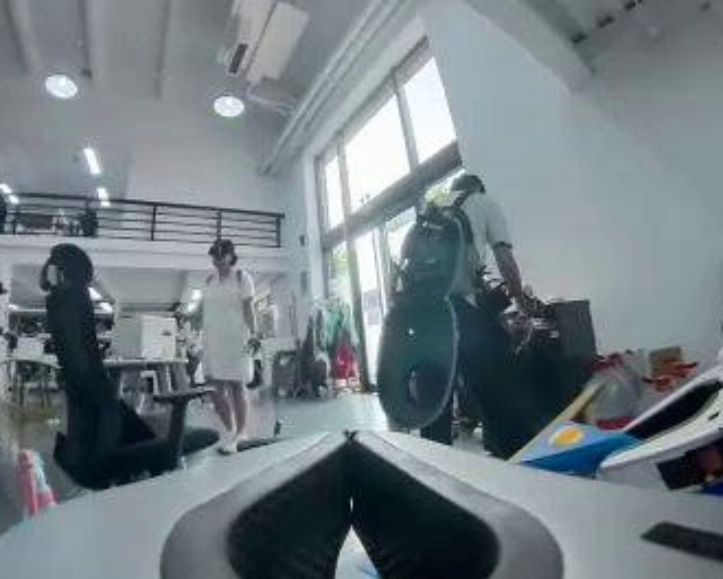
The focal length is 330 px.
(1) i need the depth for pixel (125, 424)
I need it in cm.
Solution: Approximately 107 centimeters.
(2) Find the distance between pixel (248, 110) and the camera. I need it in cm.
Solution: Approximately 635 centimeters.
(3) Which of pixel (542, 165) and pixel (279, 185) is at the front, depth-wise?
Solution: Pixel (542, 165).
(4) Say the depth of pixel (235, 174). I need it in cm.
Solution: Approximately 645 centimeters.
(5) How far back from the lens is pixel (599, 145)? I need it in cm.
Solution: Approximately 203 centimeters.
(6) Length of the straight line joining pixel (125, 424) and pixel (599, 145)? I need it in cm.
Solution: Approximately 321 centimeters.
(7) Tell me how far into the scene pixel (99, 216) sits, measured from the camera. I need it in cm.
Solution: Approximately 516 centimeters.
(8) How far apart are pixel (235, 174) and pixel (248, 110) in real space, point to point? I need it in cm.
Solution: Approximately 145 centimeters.
